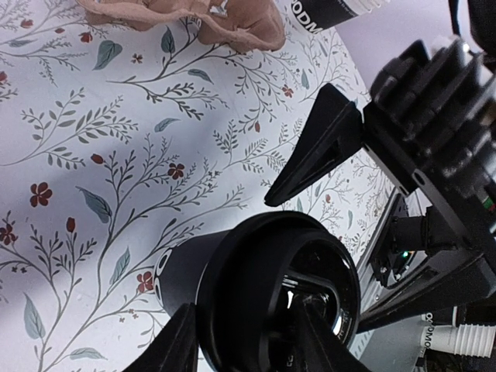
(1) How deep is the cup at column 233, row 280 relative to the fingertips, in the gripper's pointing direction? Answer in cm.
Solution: 0.5 centimetres
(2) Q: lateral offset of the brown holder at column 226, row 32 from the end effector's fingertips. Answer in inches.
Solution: 0.7 inches to the left
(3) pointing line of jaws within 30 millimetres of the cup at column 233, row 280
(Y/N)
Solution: Y
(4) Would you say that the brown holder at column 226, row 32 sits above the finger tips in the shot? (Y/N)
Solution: Y
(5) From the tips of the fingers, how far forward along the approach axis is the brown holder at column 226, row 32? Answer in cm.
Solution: 17.5 centimetres
